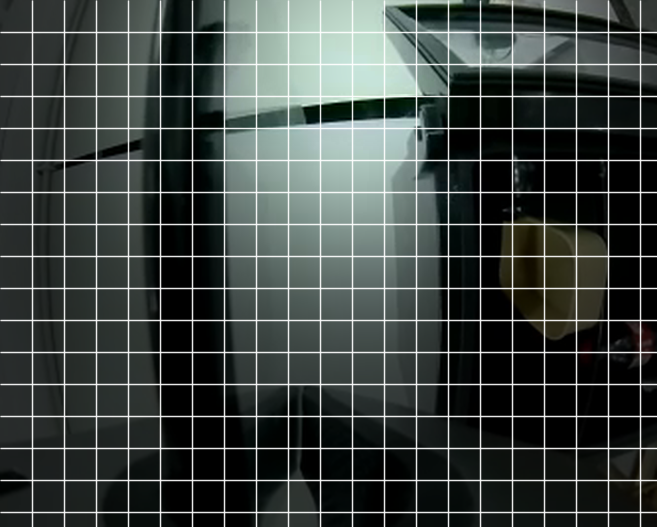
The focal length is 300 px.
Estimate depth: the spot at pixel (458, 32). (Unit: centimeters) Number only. 39.0
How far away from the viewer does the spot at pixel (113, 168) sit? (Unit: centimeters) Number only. 105.8
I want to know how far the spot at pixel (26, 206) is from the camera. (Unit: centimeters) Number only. 101.0
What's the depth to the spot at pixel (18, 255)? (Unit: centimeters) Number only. 98.3
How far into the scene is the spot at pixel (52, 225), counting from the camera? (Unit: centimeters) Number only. 110.4
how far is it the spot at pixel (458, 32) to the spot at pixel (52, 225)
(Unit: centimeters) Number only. 173.4
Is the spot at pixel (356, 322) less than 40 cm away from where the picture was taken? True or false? false
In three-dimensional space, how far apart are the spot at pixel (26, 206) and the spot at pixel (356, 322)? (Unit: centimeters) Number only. 160.6
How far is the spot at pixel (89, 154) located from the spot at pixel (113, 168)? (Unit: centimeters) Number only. 18.7
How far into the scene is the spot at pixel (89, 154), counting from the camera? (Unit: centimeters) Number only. 106.7
